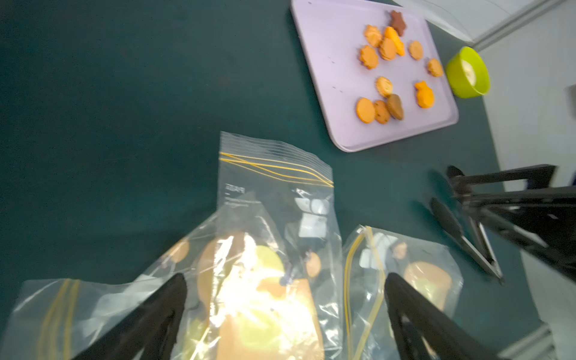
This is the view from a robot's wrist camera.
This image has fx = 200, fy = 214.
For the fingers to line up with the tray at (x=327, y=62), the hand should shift 7.2 centimetres to the right.
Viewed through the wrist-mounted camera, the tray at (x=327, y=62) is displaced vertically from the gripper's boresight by 9.1 centimetres up.
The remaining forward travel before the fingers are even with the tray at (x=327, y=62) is 32.5 centimetres.
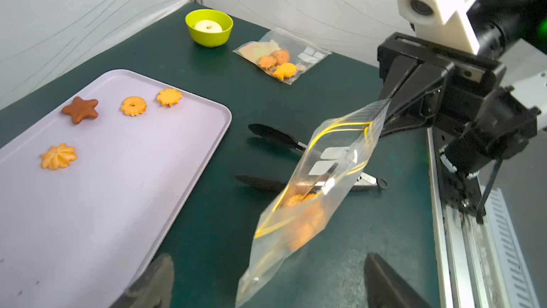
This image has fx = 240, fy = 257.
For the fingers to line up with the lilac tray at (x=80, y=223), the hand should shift 23.8 centimetres to the left.
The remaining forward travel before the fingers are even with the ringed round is 33.9 centimetres.
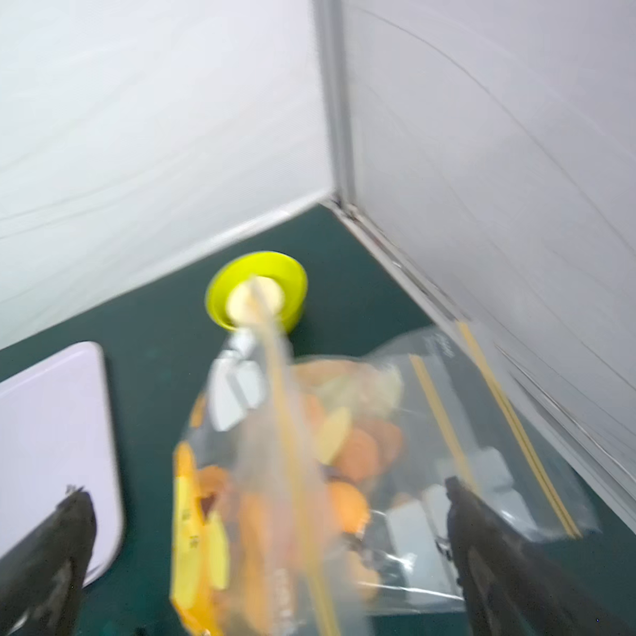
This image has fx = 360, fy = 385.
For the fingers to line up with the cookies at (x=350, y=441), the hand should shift 6.9 centimetres to the right.
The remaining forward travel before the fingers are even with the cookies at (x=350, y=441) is 16.8 centimetres.
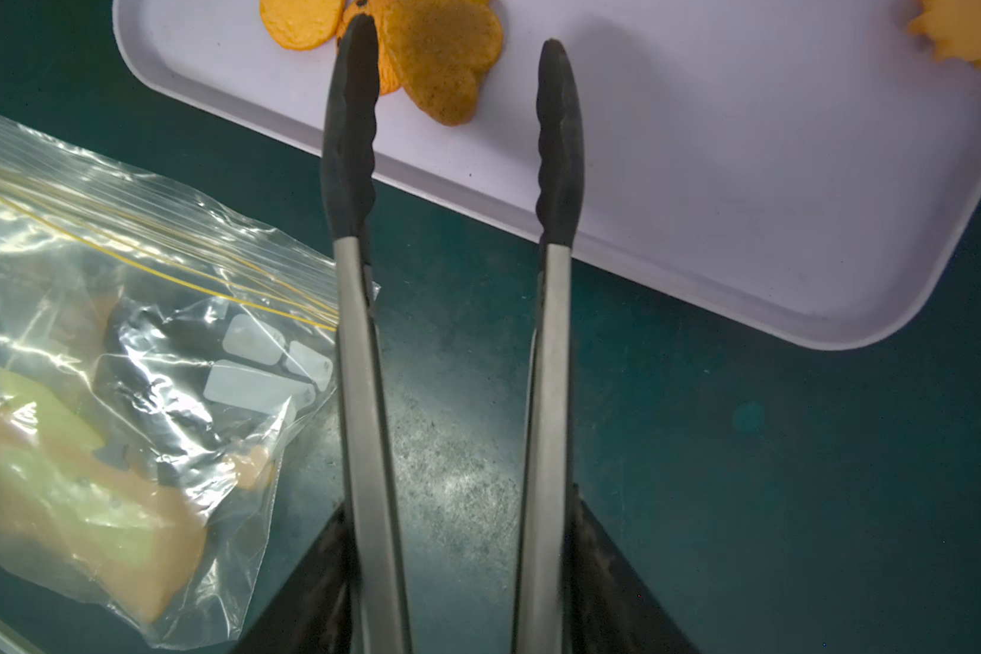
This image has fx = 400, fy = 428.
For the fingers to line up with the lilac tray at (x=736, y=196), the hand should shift 11.8 centimetres to the right.
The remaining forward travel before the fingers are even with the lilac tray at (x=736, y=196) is 11.0 centimetres.
